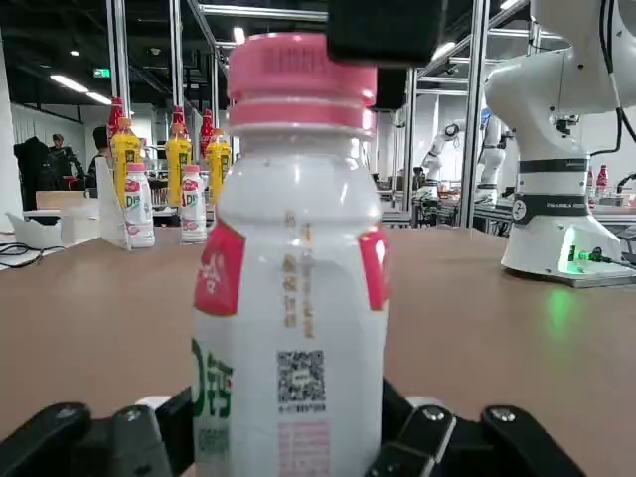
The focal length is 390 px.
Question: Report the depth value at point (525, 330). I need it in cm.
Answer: Approximately 44.4cm

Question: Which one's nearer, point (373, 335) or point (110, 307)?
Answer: Point (373, 335)

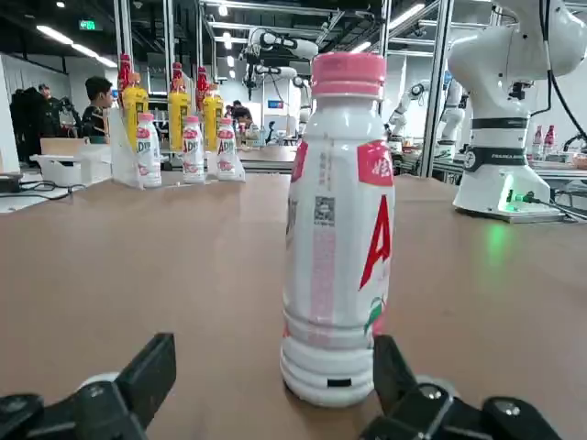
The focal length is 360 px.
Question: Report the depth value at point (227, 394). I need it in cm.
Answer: Approximately 22.7cm

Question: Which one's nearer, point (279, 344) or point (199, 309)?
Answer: Point (279, 344)

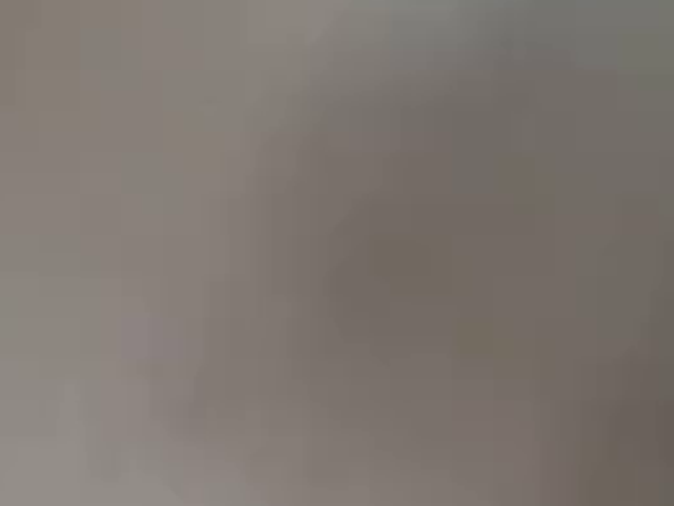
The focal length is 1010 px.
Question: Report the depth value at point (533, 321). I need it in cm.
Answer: Approximately 46.3cm

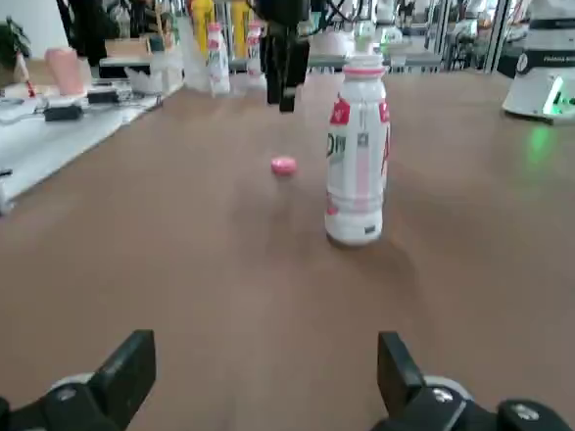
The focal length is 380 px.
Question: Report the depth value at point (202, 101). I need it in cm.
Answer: Approximately 97.0cm

